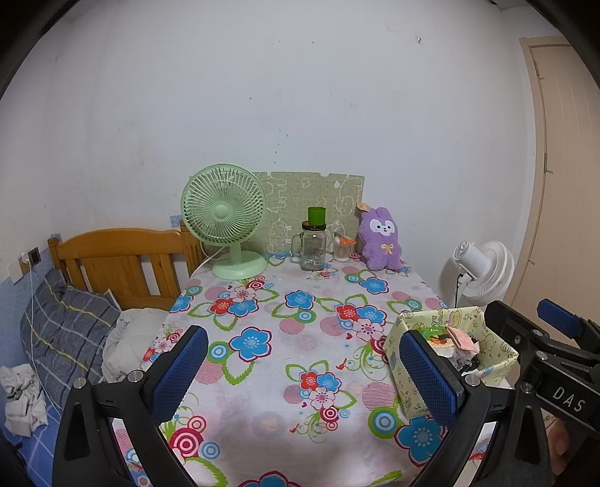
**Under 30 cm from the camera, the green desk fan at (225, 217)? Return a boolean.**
false

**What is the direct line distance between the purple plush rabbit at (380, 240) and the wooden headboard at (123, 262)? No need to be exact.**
My estimate is 97 cm.

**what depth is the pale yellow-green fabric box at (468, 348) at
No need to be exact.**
It's about 27 cm away.

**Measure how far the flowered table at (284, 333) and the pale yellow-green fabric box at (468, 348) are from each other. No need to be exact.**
About 34 cm, straight-line.

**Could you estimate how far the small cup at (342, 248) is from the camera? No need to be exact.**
Roughly 74 cm from the viewpoint.

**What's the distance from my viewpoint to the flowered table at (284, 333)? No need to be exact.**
Close to 45 cm.

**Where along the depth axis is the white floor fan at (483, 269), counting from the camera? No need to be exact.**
About 70 cm from the camera.

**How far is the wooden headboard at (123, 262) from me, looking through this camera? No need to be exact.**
Roughly 73 cm from the viewpoint.

